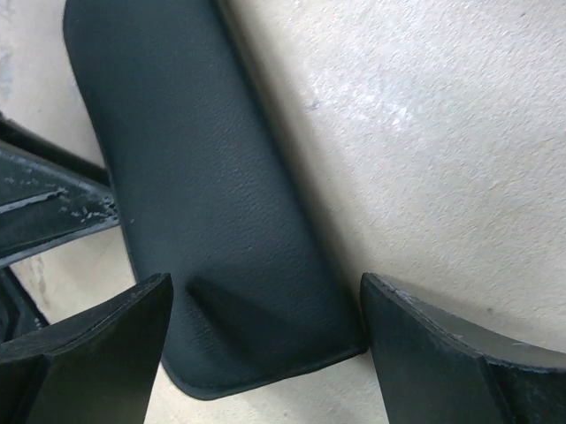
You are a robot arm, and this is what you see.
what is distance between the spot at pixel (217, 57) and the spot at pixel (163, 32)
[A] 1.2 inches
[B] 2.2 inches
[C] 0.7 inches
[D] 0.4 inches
[A] 1.2 inches

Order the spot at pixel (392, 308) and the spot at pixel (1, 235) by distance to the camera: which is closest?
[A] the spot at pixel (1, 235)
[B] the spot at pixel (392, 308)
[B] the spot at pixel (392, 308)

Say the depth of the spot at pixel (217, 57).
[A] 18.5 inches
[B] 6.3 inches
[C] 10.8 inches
[B] 6.3 inches

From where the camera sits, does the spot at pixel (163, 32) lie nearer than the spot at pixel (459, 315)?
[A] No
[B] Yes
[A] No

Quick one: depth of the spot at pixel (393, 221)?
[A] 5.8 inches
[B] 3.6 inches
[A] 5.8 inches

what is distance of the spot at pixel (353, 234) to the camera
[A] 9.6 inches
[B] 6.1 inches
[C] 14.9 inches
[B] 6.1 inches

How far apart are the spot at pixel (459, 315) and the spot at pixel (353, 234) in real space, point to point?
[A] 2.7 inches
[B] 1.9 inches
[B] 1.9 inches

